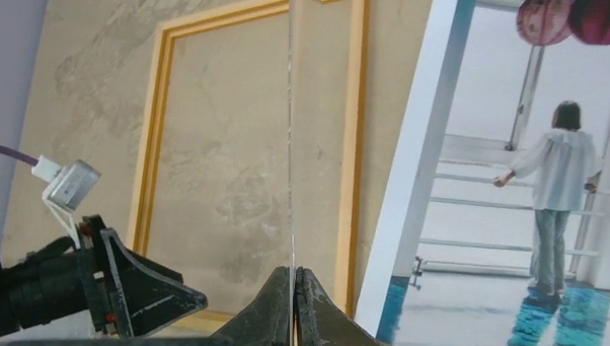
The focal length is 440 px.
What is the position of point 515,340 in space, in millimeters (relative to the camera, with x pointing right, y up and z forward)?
(189, -150, 385)

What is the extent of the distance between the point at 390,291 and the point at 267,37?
367mm

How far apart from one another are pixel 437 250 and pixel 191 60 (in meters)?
0.443

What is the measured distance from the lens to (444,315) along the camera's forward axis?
1.368 ft

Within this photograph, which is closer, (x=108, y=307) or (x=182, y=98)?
(x=108, y=307)

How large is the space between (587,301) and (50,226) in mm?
756

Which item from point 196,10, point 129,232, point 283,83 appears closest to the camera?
point 283,83

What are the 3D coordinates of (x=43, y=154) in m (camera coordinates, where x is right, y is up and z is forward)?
(-0.466, 0.032, 0.775)

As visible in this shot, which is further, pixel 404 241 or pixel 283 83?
pixel 283 83

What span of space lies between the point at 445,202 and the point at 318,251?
0.148 metres

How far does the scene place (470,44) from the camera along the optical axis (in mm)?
469

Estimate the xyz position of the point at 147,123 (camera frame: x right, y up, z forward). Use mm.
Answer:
(-233, 73, 652)

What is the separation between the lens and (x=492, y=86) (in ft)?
1.471

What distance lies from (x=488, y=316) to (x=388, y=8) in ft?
1.165

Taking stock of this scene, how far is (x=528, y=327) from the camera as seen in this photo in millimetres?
383

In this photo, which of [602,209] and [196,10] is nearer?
[602,209]

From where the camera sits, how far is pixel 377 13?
1.743 ft

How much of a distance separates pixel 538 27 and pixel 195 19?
1.504ft

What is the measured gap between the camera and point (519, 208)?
0.411m

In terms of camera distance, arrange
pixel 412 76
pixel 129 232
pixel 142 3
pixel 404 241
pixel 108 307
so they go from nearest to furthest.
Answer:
pixel 108 307 → pixel 404 241 → pixel 412 76 → pixel 129 232 → pixel 142 3

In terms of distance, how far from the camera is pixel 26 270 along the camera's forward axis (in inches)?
14.36

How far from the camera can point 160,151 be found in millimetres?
643

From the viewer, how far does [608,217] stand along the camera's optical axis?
0.378 meters
